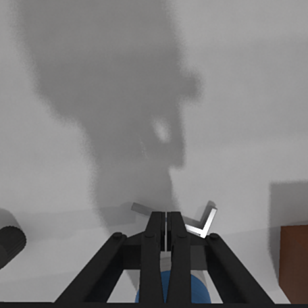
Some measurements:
> What is the true 3D distance from the spot at pixel (x=302, y=68) to the spot at pixel (x=176, y=55) (m)?
0.083
> What is the true 3D distance from the hex key near (x=189, y=225) to the cap near (x=0, y=248) (m)?
0.124
> What is the true 3D distance from the spot at pixel (x=135, y=200) to the spot at pixel (x=69, y=274) (m)?
0.078
> What is the true 3D distance from the spot at pixel (x=97, y=136) to the spot at pixel (x=146, y=76) (m)?
0.052
> Work out how far the hex key near (x=189, y=225) is from the camera's viewpoint. I need it in m.
0.154
